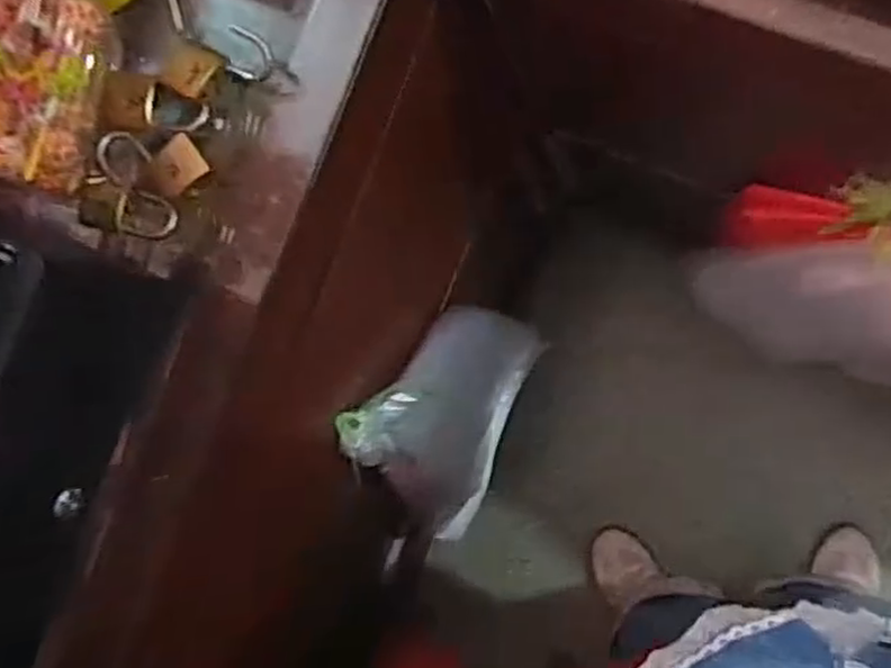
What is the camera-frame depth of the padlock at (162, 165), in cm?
52.3
